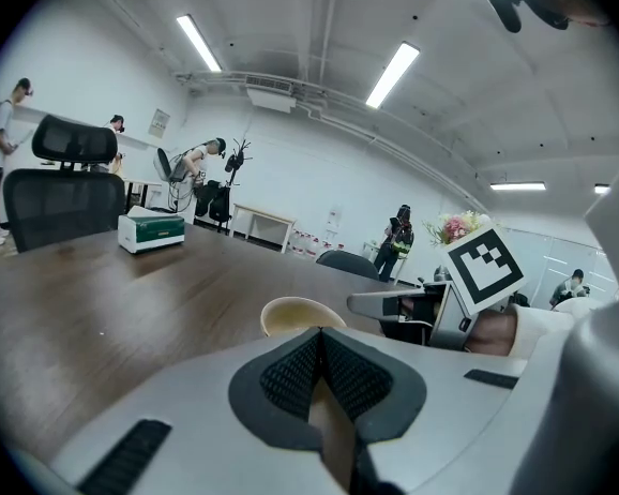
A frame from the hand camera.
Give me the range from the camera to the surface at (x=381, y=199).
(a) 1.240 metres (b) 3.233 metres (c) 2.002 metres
(b)
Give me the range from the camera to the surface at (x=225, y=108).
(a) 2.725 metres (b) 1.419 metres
(a)
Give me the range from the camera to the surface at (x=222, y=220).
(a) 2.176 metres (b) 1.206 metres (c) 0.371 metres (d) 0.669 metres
(a)
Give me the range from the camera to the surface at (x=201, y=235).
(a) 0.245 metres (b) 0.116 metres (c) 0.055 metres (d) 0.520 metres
(d)
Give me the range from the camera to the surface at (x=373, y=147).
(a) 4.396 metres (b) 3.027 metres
(b)
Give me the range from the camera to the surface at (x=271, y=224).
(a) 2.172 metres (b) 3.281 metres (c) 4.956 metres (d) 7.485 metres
(b)
